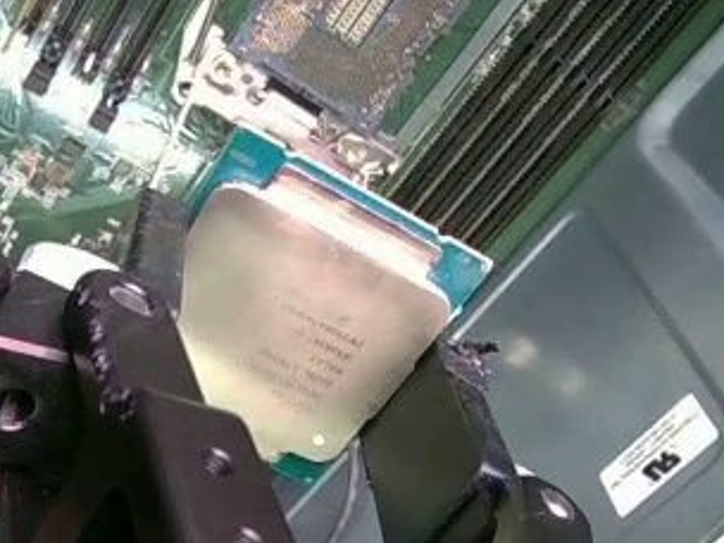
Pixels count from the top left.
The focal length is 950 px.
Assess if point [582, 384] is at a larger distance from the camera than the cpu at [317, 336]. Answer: Yes.
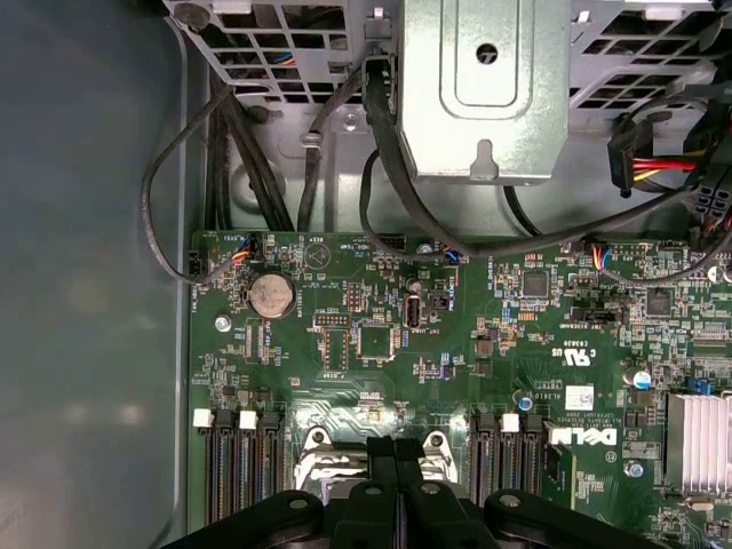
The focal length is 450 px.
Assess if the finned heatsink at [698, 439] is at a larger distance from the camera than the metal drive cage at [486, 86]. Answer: Yes.
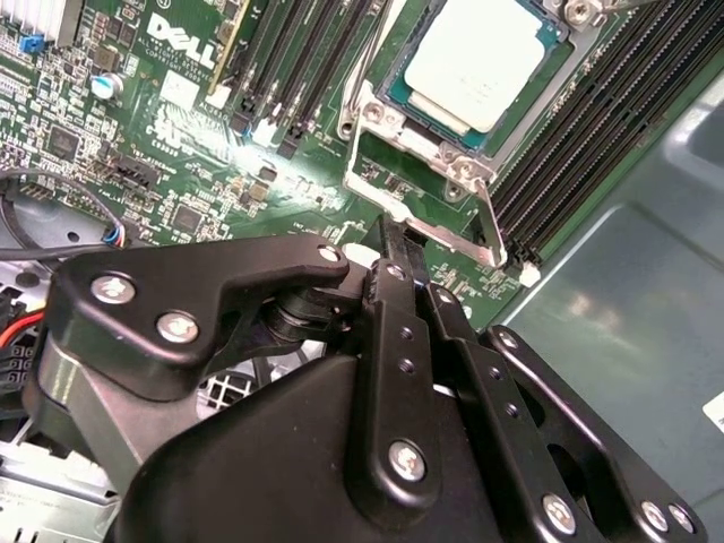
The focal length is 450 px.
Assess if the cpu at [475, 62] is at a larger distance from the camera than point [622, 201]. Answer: No.
